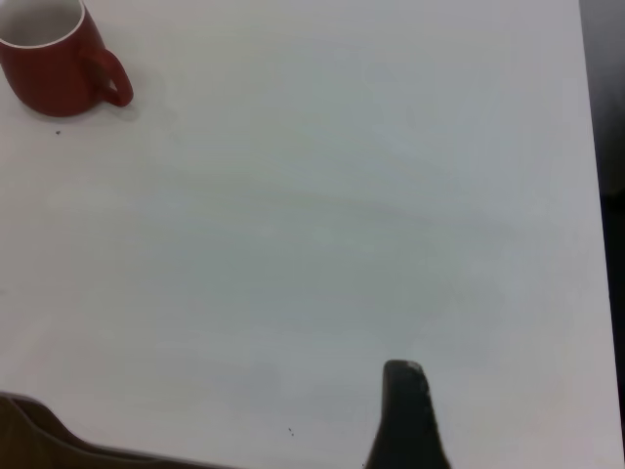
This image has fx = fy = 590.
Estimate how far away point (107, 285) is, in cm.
50.3
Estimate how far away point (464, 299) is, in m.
0.513
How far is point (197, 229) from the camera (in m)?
0.533
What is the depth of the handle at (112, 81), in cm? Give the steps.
Real size: about 5.8 cm
Edge pixels: (97, 50), (124, 106)
Size in pixels = sqrt((124 - 97)^2 + (106 - 50)^2) = 62 px
Depth = focal length * real size / size in pixels = 590 * 5.8 / 62 = 55.2 cm
